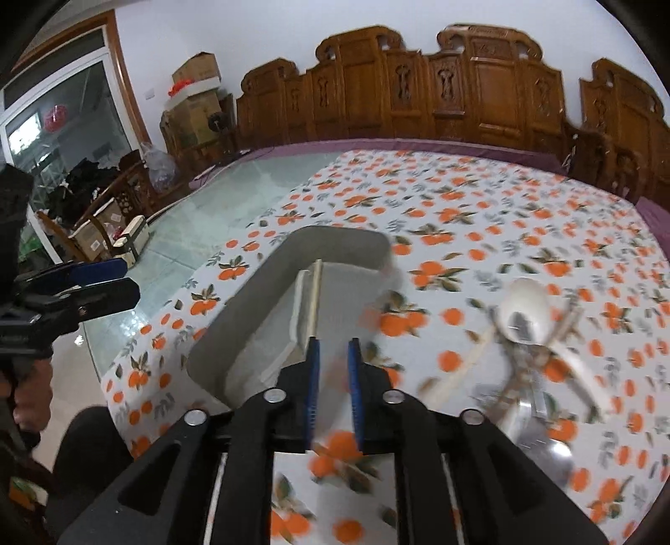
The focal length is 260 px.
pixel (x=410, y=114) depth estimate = 104.4 centimeters
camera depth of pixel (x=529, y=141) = 77.8 centimeters
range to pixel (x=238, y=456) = 5.1 centimeters
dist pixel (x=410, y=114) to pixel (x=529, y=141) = 60.1 centimeters
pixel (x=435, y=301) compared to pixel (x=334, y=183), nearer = pixel (x=435, y=301)
